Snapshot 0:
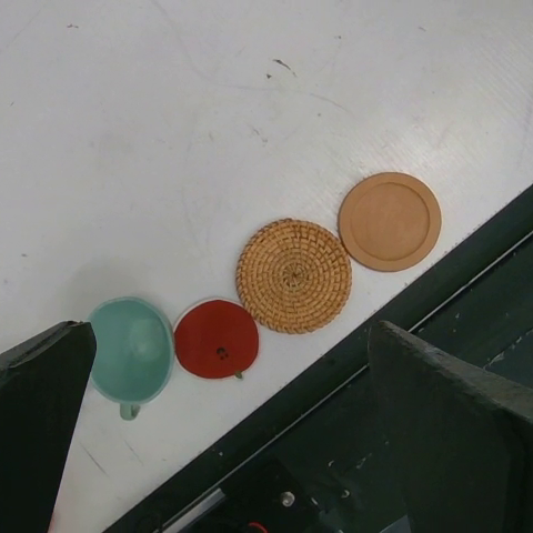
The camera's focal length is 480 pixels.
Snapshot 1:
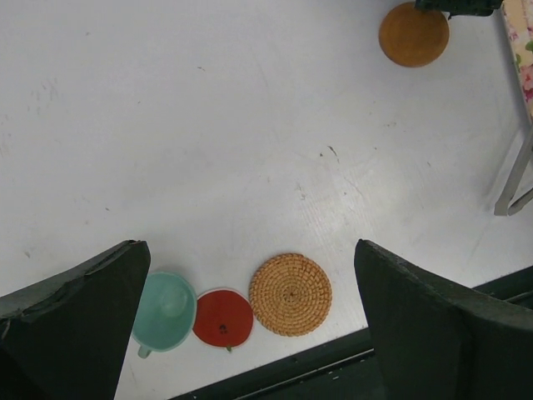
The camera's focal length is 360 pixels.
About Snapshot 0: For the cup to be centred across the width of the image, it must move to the right.
